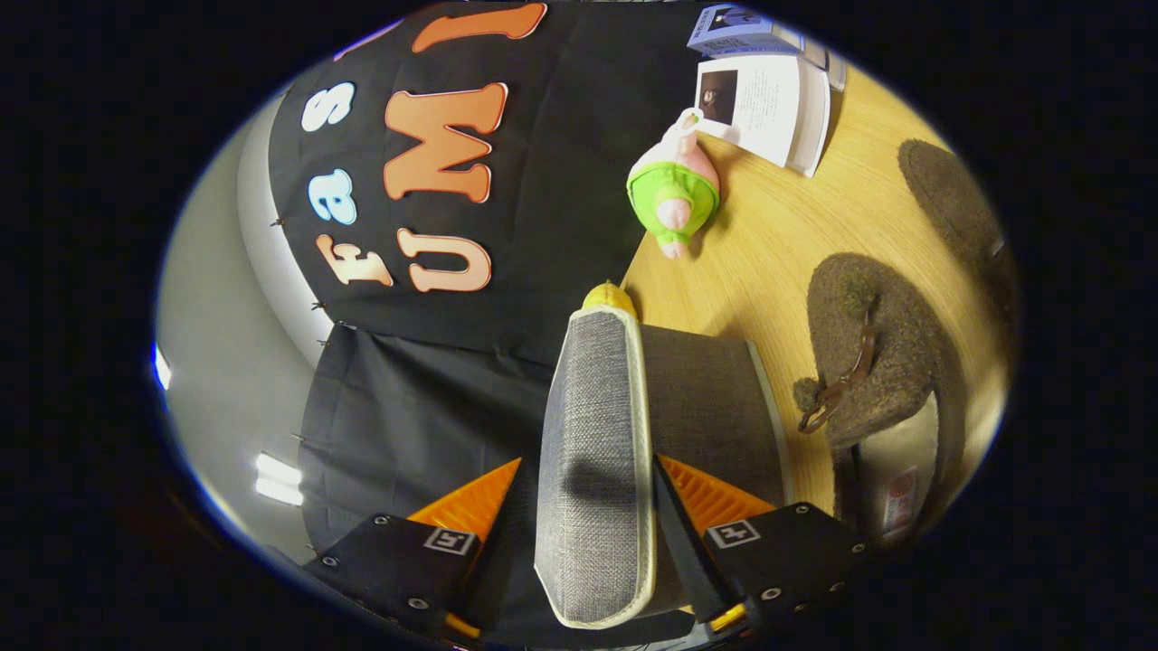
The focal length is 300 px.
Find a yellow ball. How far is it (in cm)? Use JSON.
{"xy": [604, 295], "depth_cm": 55.3}
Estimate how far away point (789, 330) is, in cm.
21.6
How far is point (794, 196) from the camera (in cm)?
20.2
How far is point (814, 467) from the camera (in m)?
0.15
